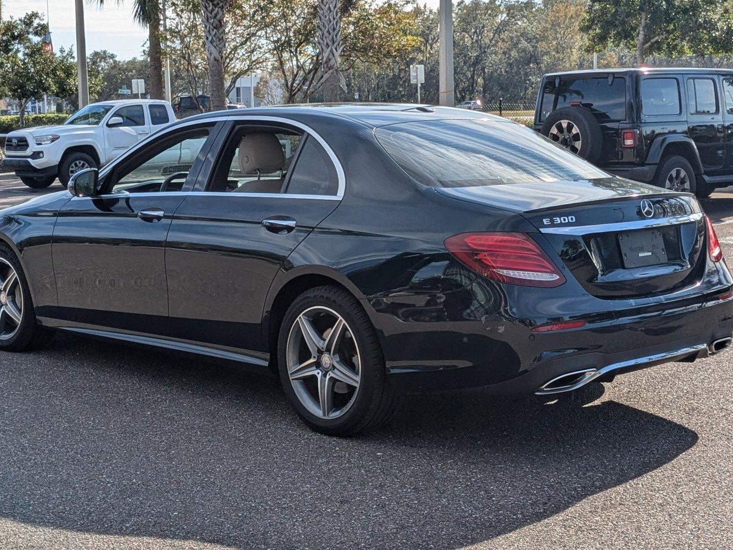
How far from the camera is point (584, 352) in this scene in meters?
4.30

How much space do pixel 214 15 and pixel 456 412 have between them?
2197 centimetres

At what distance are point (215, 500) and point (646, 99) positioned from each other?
10.2m

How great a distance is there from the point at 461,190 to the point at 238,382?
204 cm

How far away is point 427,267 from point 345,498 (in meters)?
1.04

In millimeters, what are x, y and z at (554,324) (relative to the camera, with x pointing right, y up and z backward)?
(781, -206, -4242)

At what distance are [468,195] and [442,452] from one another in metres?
1.17

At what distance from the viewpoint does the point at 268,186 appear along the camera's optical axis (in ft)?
17.2

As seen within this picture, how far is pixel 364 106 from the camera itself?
5651 millimetres

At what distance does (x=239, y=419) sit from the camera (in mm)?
5198

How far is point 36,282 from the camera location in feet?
21.0

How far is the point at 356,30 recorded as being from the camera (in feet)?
122

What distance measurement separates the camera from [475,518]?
3849 millimetres

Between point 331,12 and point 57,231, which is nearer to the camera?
point 57,231

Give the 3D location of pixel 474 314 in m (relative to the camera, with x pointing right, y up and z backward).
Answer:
(0.46, -0.17, -4.30)

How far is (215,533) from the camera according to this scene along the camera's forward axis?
3748mm

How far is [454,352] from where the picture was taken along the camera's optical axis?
172 inches

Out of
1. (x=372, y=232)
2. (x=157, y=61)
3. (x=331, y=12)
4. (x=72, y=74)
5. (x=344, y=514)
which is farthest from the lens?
(x=72, y=74)

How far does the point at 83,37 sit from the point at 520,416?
25.0 meters

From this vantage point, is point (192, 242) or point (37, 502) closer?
point (37, 502)

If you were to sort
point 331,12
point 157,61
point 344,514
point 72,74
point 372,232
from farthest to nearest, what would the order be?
point 72,74 → point 157,61 → point 331,12 → point 372,232 → point 344,514

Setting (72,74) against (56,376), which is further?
(72,74)

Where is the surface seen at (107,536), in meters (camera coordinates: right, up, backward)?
(-0.95, -0.96, -3.73)
